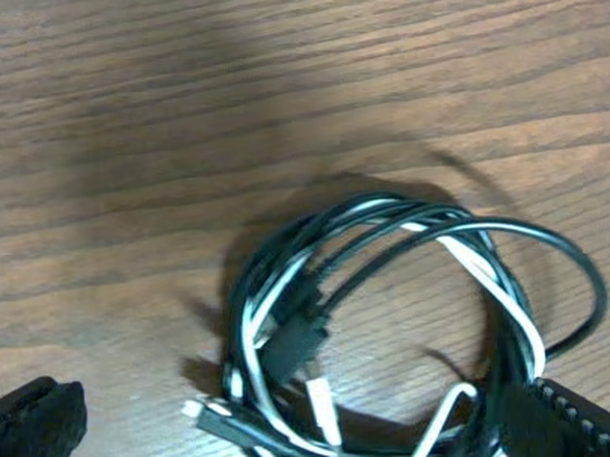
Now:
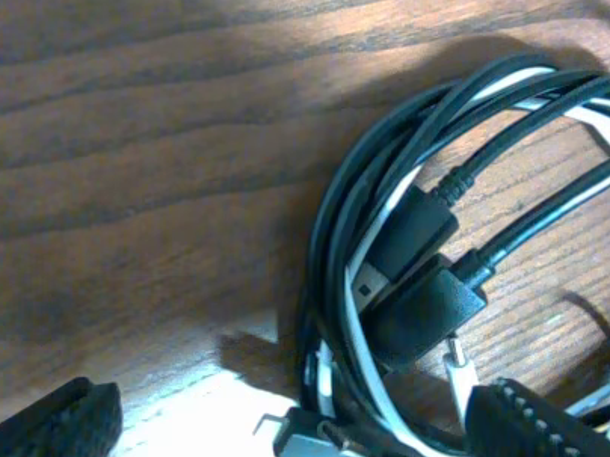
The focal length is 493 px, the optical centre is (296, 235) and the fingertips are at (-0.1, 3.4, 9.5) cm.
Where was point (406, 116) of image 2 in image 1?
[293, 228]
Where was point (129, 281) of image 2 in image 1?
[128, 316]
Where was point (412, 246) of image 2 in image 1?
[293, 304]
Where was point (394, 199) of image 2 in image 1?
[287, 276]
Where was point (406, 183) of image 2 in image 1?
[296, 267]
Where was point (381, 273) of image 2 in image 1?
[276, 320]
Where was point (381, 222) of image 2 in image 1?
[278, 289]
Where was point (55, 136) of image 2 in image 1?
[98, 234]
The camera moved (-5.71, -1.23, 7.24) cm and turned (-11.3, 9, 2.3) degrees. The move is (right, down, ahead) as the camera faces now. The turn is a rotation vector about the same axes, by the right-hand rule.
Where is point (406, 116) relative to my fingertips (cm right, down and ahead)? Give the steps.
In image 1: (293, 228)
Lens distortion: small
Without the rotation = (293, 228) rotated by (11.3, -9, -2.3) degrees = (211, 130)
Shift in x = 211 - 406 = -195 px
Pixels from centre = 211 - 296 = -85 px
Depth = (focal length * move right - pixels from centre * move ahead) / shift = (493 * (-5.71) - (-85) * 7.24) / (-195) = (-2815.03 - (-615.4)) / (-195) = -2199.63 / (-195) = 11.3 cm
Right of the camera = (x - centre x) * depth / focal length = (406 - 296) * 11.3 / 493 = 2.5 cm
Down from the camera = (y - centre y) * depth / focal length = (116 - 235) * 11.3 / 493 = -2.7 cm
From the fingertips = (right, down, depth) - fingertips = (2.5, -2.7, 11.3) - (-0.1, 3.4, 9.5) = (2.6, -6.1, 1.8) cm
Between the fingers? no
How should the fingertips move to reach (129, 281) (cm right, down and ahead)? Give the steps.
In image 1: (128, 316)
Lens distortion: small
Without the rotation = (128, 316) rotated by (11.3, -9, -2.3) degrees = (41, 229)
Shift in x = 41 - 129 = -88 px
Pixels from centre = 41 - 296 = -255 px
Depth = (focal length * move right - pixels from centre * move ahead) / shift = (493 * (-5.71) - (-255) * 7.24) / (-88) = (-2815.03 - (-1846.2)) / (-88) = -968.83 / (-88) = 11.0 cm
Right of the camera = (x - centre x) * depth / focal length = (129 - 296) * 11.0 / 493 = -3.7 cm
Down from the camera = (y - centre y) * depth / focal length = (281 - 235) * 11.0 / 493 = 1.0 cm
From the fingertips = (right, down, depth) - fingertips = (-3.7, 1.0, 11.0) - (-0.1, 3.4, 9.5) = (-3.6, -2.4, 1.5) cm
Between the fingers? no
